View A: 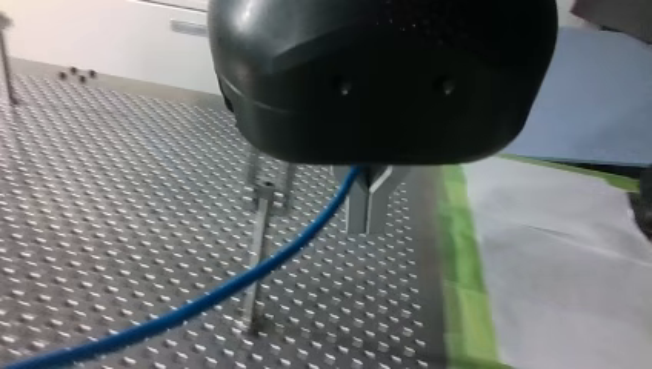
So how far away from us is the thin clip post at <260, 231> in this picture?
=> Approximately 30.4 centimeters.
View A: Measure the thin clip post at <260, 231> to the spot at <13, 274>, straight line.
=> Roughly 20.3 centimeters in a straight line.
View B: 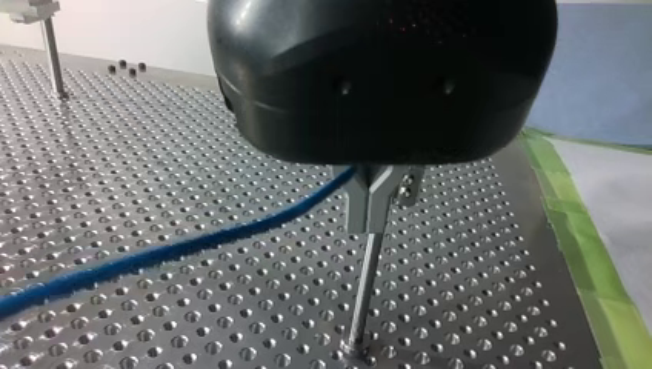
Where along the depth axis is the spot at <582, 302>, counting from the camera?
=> It's about 33.9 centimeters away.
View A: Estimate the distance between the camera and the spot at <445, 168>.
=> About 65.0 centimeters.
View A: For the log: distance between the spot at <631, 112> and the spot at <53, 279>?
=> It's about 92.0 centimeters.
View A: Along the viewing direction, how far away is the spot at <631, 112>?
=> It's about 84.3 centimeters away.
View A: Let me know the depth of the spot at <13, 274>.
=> Around 35.3 centimeters.
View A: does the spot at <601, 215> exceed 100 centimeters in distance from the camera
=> nope
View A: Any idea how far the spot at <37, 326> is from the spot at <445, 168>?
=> They're about 50.5 centimeters apart.
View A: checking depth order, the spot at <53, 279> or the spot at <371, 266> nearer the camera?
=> The spot at <53, 279>, by the look of it.
